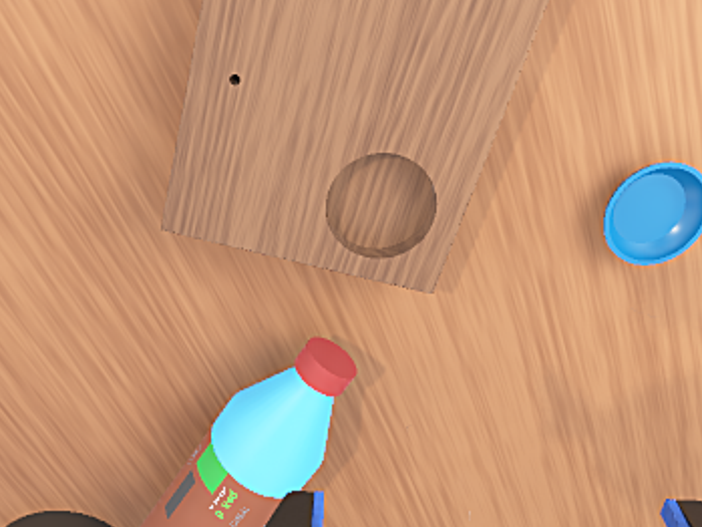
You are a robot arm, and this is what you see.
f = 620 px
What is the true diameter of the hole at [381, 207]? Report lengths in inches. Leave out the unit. 2
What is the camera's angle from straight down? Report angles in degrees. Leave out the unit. 26
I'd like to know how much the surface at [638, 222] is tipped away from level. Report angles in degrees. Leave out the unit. 0
